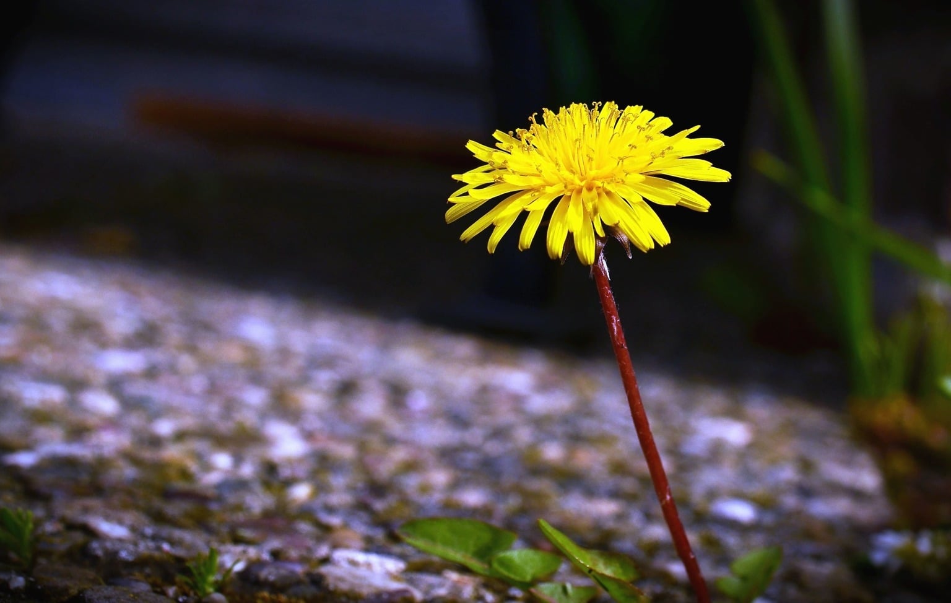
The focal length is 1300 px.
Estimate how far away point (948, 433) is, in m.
0.308
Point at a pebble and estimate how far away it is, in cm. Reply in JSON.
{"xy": [368, 561], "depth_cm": 20.9}
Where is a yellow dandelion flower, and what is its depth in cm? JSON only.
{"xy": [585, 179], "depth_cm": 16.3}
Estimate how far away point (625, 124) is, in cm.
16.7
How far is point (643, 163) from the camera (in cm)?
16.3
